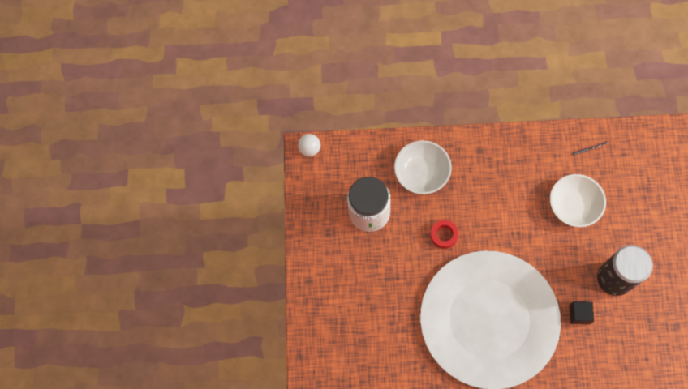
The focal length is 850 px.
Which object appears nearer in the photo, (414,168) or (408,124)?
(414,168)

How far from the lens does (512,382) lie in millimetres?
1487

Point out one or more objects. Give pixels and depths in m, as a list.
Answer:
- block (582, 313): 1.498 m
- bowl (423, 167): 1.628 m

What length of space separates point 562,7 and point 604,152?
121.6cm

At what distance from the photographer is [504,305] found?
153.9cm

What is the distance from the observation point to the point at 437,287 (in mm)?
1546

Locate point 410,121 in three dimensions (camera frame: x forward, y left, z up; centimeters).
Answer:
(260.9, -20.4, 22.3)

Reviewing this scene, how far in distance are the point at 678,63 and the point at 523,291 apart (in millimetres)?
1424

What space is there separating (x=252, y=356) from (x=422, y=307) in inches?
39.23

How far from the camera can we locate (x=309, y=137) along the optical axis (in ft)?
5.308

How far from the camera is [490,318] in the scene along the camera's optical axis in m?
1.533

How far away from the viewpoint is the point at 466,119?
260.4 cm

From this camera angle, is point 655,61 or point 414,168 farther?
point 655,61

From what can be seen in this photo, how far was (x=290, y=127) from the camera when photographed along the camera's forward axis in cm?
262.1

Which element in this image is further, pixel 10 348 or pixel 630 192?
pixel 10 348

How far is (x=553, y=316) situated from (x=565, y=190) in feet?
0.796

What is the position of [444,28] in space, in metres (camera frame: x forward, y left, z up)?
(2.703, -0.319, 0.529)

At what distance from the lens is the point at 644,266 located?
1.431 meters
